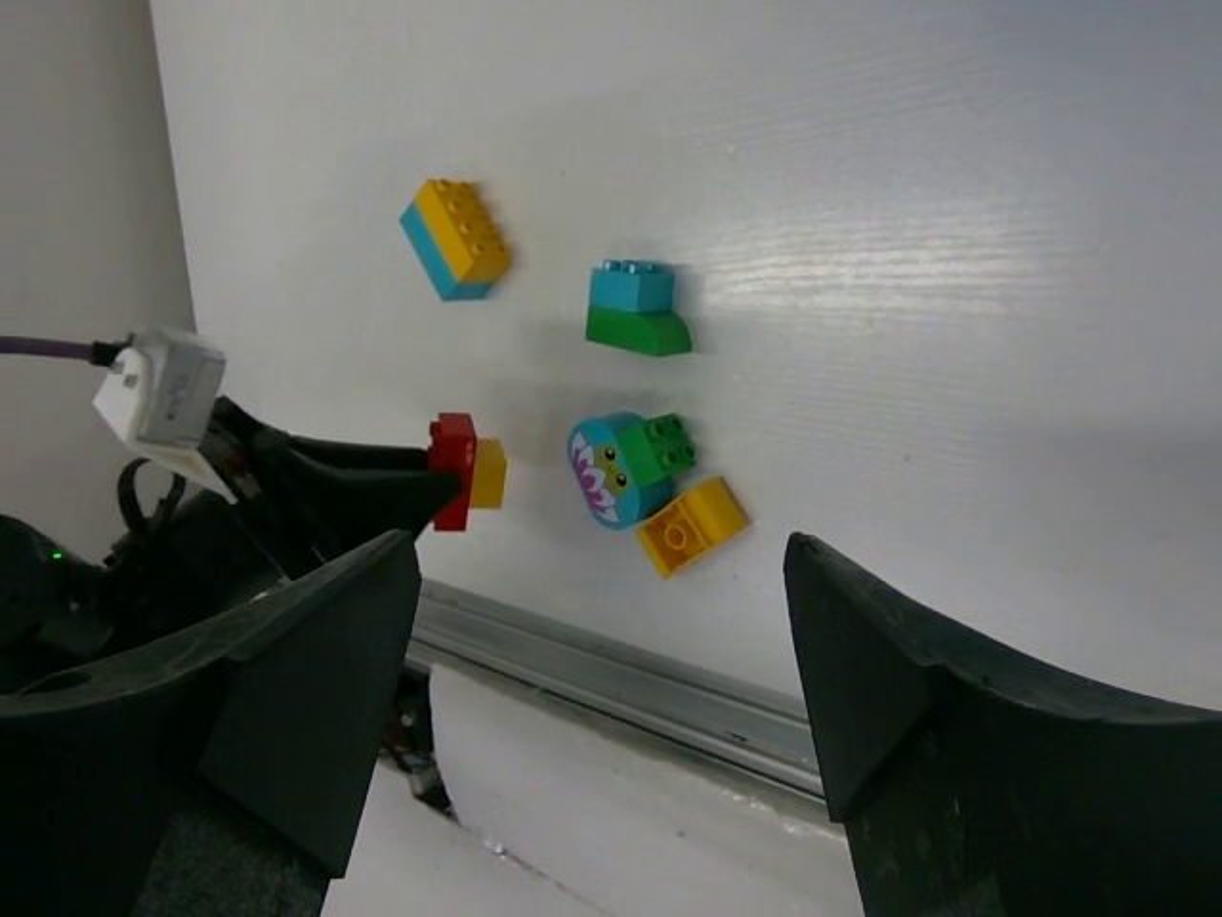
<question>If a robot mixed up left and right and fetched what it thought was the right one of the yellow brick near <451, 209> and the small green brick near <655, 447> in this image, which would it bring, the small green brick near <655, 447> or the yellow brick near <451, 209>?</question>
<answer>the yellow brick</answer>
<question>Picture this frame reflected across its vertical center line. On which side of the yellow brick near <451, 209>, right or left, does the small green brick near <655, 447> land?</question>
<answer>left</answer>
